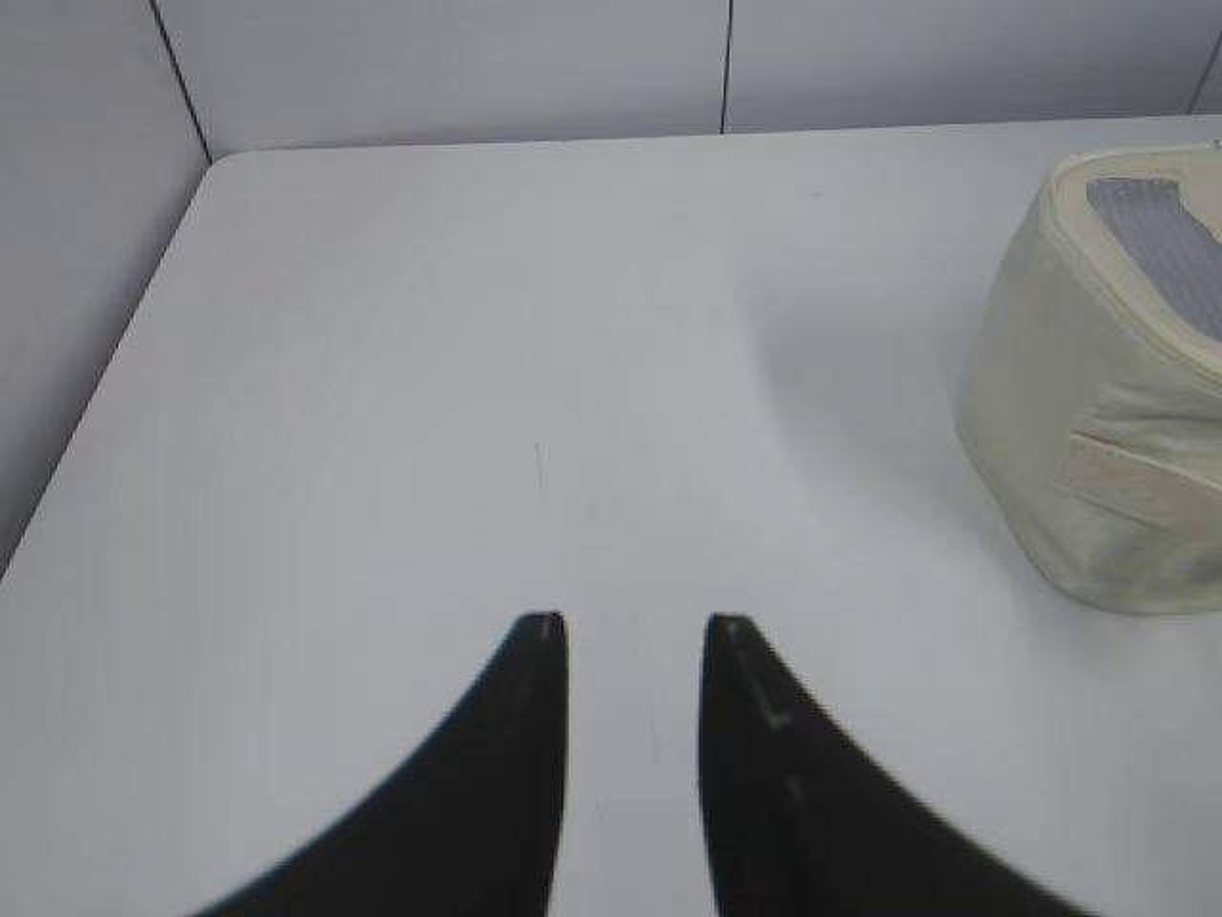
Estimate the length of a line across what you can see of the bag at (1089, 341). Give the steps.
True size: about 19.5 cm
Endpoints: (1089, 155), (1089, 604)
Apparent size = 604 - 155 = 449 px
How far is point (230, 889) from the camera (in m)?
0.351
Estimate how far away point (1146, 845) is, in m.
0.356
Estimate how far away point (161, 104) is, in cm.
66.4
